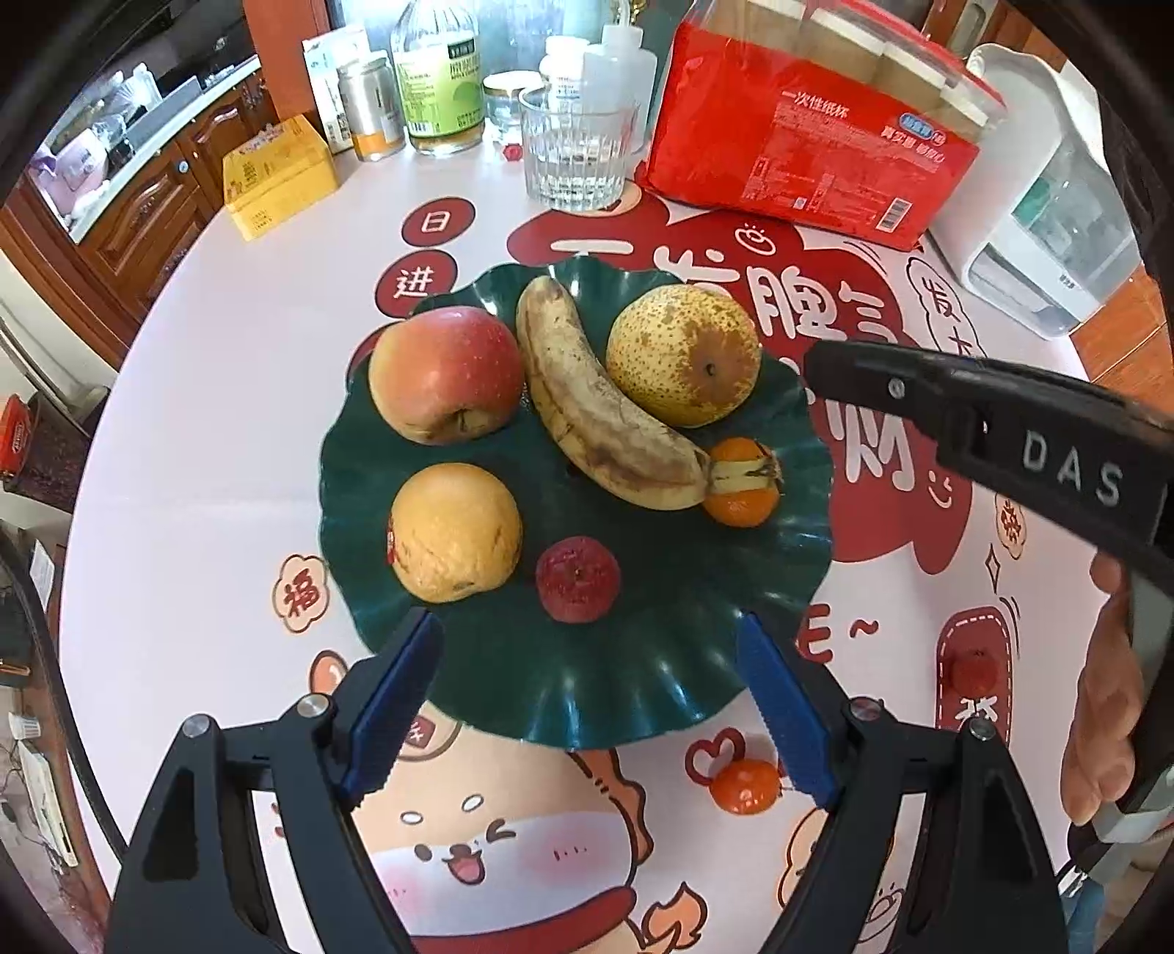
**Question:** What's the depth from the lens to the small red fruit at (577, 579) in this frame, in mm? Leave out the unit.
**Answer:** 168

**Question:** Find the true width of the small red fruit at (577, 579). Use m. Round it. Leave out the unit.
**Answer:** 0.03

